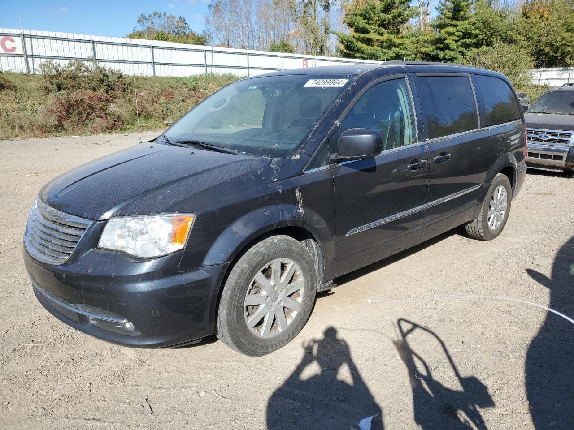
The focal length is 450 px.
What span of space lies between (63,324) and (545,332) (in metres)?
3.70

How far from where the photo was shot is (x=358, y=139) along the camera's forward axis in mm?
3145

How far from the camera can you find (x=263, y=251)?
2877mm

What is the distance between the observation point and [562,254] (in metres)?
5.02

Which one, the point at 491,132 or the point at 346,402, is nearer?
the point at 346,402

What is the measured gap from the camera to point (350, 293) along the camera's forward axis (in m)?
4.05

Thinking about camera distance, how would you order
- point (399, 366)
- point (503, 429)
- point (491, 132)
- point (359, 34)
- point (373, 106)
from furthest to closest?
point (359, 34) > point (491, 132) > point (373, 106) > point (399, 366) > point (503, 429)

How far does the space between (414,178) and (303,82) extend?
1270 mm

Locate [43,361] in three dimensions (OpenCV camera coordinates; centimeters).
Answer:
(-162, 98, 301)

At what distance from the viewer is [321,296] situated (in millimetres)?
4012

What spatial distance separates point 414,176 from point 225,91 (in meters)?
2.02

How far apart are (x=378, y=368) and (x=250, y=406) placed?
2.92ft

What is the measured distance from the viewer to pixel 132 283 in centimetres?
250

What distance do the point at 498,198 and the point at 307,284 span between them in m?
3.20

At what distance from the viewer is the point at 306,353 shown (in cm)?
314

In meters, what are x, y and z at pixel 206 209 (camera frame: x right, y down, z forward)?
(-0.47, -0.03, 2.67)

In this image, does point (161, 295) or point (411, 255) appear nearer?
point (161, 295)

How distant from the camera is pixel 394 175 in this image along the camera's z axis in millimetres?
3725

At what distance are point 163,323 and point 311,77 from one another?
2.38m

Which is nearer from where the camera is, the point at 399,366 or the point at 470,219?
the point at 399,366

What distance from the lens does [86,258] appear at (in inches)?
103

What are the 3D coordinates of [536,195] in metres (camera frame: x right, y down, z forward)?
(4.34, -0.34, 7.84)

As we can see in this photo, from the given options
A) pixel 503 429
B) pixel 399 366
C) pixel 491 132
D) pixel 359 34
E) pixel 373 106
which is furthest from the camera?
pixel 359 34
